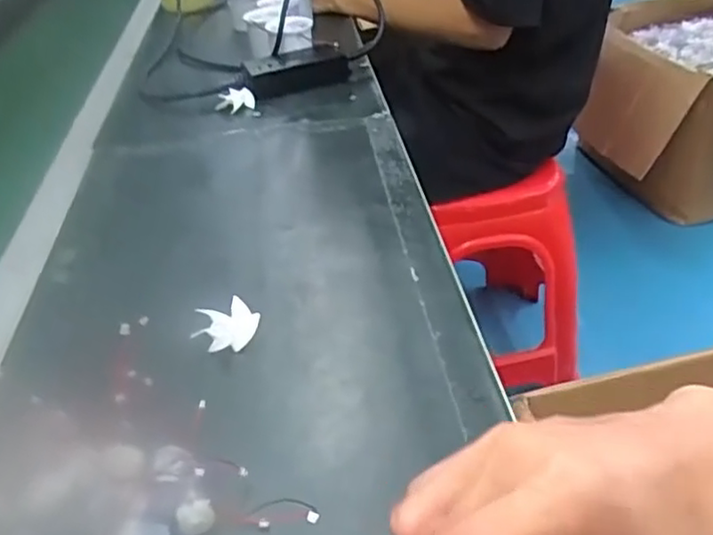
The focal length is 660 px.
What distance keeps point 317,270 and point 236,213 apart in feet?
0.363

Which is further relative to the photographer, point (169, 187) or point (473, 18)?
point (473, 18)

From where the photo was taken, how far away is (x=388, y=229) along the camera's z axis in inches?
20.20

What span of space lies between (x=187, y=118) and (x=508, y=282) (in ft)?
3.279

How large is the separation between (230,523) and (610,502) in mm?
189

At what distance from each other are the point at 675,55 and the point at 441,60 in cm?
123.3

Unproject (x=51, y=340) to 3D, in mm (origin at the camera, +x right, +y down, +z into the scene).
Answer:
(-199, 48, 430)

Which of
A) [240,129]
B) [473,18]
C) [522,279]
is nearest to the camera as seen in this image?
[240,129]

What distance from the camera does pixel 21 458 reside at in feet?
1.118

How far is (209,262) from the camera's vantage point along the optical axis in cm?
48.0

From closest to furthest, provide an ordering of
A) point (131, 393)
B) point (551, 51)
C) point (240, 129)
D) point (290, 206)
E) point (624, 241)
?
point (131, 393) → point (290, 206) → point (240, 129) → point (551, 51) → point (624, 241)

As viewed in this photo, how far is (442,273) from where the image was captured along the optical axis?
46.2 centimetres

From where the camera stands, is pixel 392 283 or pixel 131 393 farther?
pixel 392 283

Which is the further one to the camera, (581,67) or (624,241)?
(624,241)

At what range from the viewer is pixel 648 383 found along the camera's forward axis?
76.4cm

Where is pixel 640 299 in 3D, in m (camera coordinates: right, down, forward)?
(0.764, 0.087, 1.772)

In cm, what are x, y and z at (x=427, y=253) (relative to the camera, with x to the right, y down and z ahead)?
(5.2, -1.0, 48.4)

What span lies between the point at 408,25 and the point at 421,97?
5.37 inches

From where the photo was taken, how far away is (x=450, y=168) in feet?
3.447

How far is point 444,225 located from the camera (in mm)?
1060

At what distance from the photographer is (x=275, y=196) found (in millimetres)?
571

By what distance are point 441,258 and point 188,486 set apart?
245 millimetres

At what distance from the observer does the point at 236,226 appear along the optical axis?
0.529m
